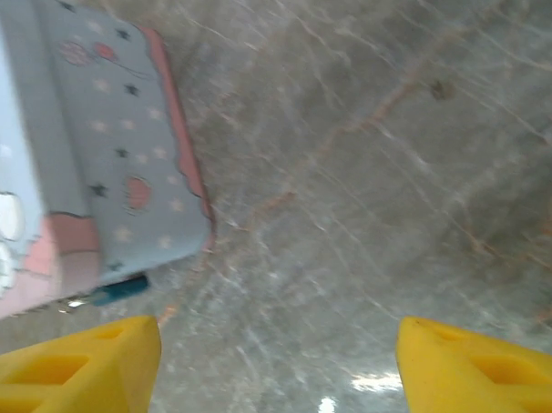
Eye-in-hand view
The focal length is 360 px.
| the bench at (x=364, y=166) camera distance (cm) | 12.6 |
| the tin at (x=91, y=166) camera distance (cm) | 13.7 |
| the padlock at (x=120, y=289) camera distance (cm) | 20.7 |
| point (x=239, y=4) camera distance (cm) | 15.1 |
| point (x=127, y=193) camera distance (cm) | 14.6 |
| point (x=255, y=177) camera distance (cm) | 15.8 |
